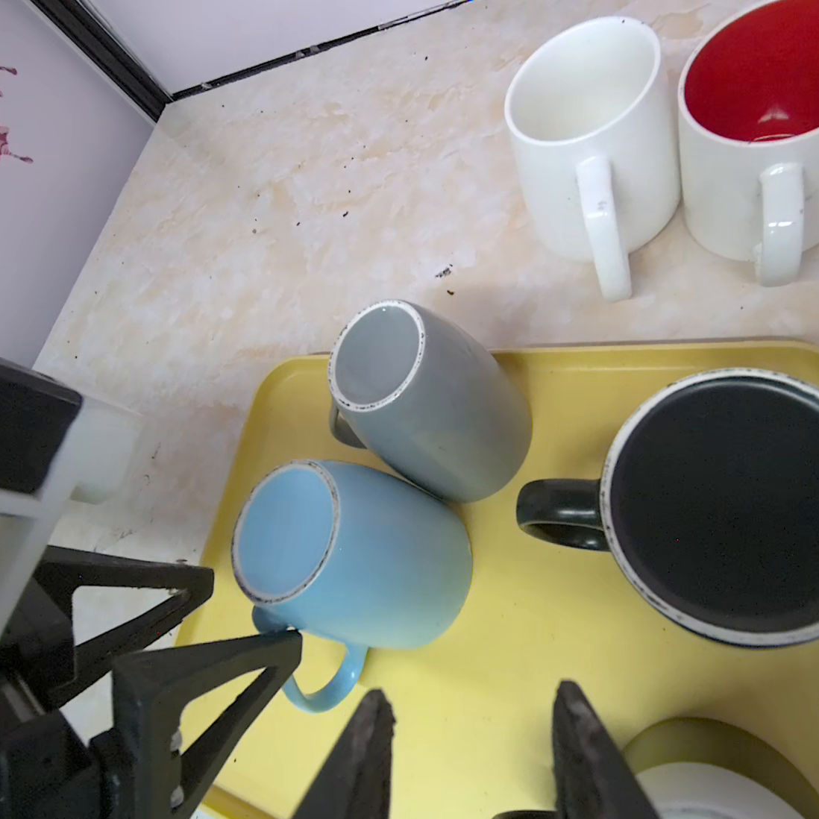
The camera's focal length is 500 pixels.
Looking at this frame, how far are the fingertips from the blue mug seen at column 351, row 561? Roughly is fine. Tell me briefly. Looks like 121 millimetres.
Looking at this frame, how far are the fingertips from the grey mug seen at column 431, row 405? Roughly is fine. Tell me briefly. Looks like 142 millimetres.
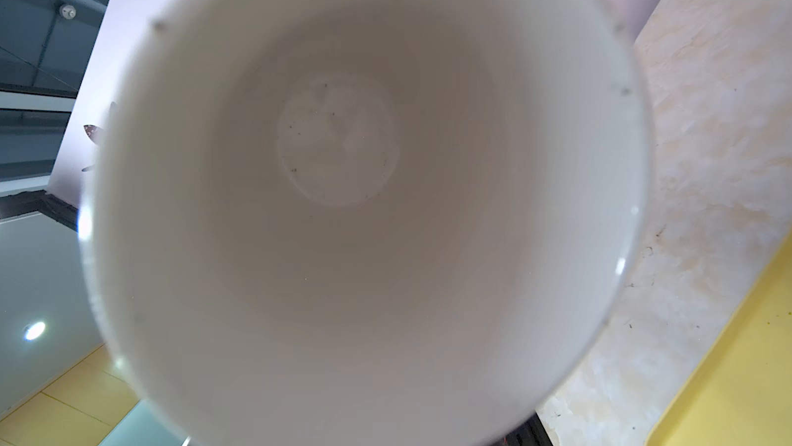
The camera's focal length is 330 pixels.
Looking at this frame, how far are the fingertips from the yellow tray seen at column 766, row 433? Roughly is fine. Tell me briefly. Looks like 305 millimetres.
